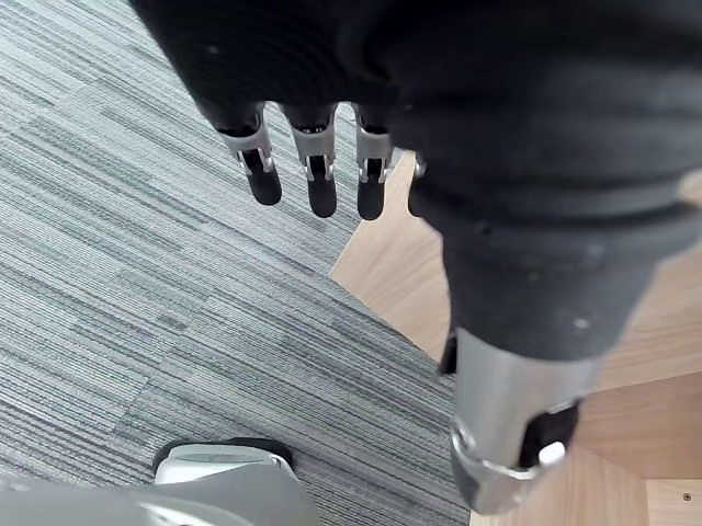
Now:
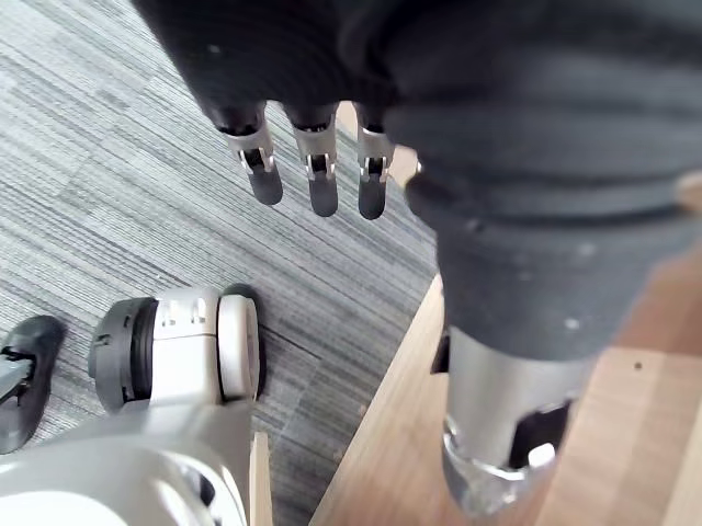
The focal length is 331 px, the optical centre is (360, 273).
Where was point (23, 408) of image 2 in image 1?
out of view
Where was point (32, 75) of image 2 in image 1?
[92, 310]
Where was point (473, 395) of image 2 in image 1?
on the gripper
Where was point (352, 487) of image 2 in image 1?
out of view
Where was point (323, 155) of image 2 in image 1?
on the gripper
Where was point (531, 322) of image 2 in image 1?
on the gripper
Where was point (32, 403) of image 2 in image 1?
out of view
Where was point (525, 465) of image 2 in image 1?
on the gripper
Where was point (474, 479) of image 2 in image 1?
on the gripper
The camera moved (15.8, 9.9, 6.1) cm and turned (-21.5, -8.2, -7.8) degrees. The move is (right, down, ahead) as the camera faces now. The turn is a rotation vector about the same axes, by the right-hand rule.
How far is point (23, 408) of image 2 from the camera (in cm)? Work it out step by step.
Same point in image 1: out of view, so can't triangulate
Depth by eye ≈ 43.6 cm
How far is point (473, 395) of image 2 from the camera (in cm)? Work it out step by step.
Same point in image 1: it moves with the camera, so can't triangulate
Depth by eye ≈ 6.2 cm
